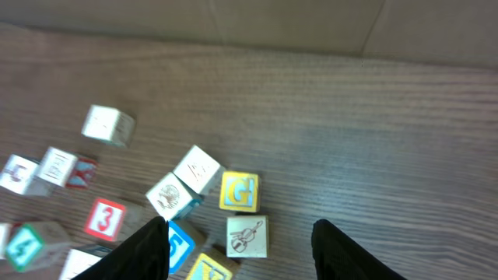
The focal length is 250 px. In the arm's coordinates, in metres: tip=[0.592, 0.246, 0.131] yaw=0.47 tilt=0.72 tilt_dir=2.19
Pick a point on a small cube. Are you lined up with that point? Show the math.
Small cube: pixel (198, 170)
Where the gripper would land if lowered vertically: (264, 221)
Gap right in the picture: about -0.055 m
Gap up in the picture: about 0.039 m
Picture right, in the arm's axes = (cos(yaw), sin(yaw)) = (cos(0.47), sin(0.47)) = (0.892, 0.453)
Picture up, in the arm's axes = (-sin(yaw), cos(yaw)) = (-0.453, 0.892)
Move = gap right * picture right + gap up * picture up = -0.055 * (0.892, 0.453) + 0.039 * (-0.453, 0.892) = (-0.067, 0.010) m
New position = tip + move = (0.592, 0.246) + (-0.067, 0.010) = (0.525, 0.256) m
Distance to move = sqrt((-0.067)^2 + 0.010^2) = 0.068 m
Lined up (within 0.02 m)? 0.068 >= 0.02, so no
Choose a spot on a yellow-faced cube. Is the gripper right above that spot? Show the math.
Yellow-faced cube: pixel (241, 191)
Where the gripper would land if lowered vertically: (264, 221)
Gap right in the picture: about -0.018 m
Gap up in the picture: about 0.022 m
Picture right, in the arm's axes = (cos(yaw), sin(yaw)) = (cos(0.47), sin(0.47)) = (0.892, 0.453)
Picture up, in the arm's axes = (-sin(yaw), cos(yaw)) = (-0.453, 0.892)
Move = gap right * picture right + gap up * picture up = -0.018 * (0.892, 0.453) + 0.022 * (-0.453, 0.892) = (-0.026, 0.011) m
New position = tip + move = (0.592, 0.246) + (-0.026, 0.011) = (0.566, 0.257) m
Distance to move = sqrt((-0.026)^2 + 0.011^2) = 0.028 m
Lined up (within 0.02 m)? 0.028 >= 0.02, so no
